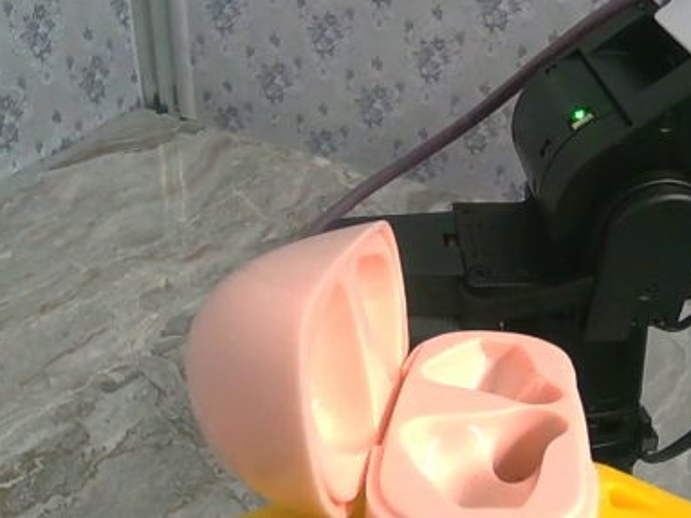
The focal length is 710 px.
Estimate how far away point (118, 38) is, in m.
0.731
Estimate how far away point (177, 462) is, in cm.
39.8
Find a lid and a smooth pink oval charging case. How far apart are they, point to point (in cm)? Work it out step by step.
Lid: at (298, 342), depth: about 5.9 cm
Smooth pink oval charging case: at (462, 437), depth: about 7.0 cm
Gap in the image plane: about 1.8 cm
Depth gap = 7.0 - 5.9 = 1.1 cm
Distance = sqrt(gap in the image plane^2 + depth gap^2) = sqrt(1.8^2 + 1.1^2) = 2.1 cm
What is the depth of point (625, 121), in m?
0.176
